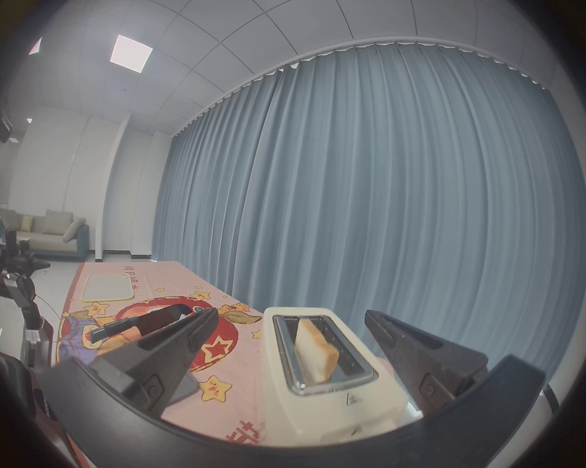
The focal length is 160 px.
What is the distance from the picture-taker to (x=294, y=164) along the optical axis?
1.038 m

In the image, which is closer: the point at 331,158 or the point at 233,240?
the point at 331,158

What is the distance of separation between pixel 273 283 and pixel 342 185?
0.805 m

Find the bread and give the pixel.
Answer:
(315, 357)

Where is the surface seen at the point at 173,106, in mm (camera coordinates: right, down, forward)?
(-2004, -2130, 1787)

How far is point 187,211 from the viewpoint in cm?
184.2

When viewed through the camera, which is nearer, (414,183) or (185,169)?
(414,183)

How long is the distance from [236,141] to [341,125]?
1.061 metres

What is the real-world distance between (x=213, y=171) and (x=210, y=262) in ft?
3.237

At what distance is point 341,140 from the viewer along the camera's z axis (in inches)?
35.88

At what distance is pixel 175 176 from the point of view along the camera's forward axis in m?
2.251

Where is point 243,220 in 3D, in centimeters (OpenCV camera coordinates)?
(-39.2, -10.8, 121.9)

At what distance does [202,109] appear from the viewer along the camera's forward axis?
197.0cm

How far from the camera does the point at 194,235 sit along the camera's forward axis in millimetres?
1691

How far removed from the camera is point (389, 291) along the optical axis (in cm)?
73.1

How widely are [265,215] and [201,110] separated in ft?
8.216

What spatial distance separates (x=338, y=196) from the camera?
0.903 meters

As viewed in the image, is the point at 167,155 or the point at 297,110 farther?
the point at 167,155
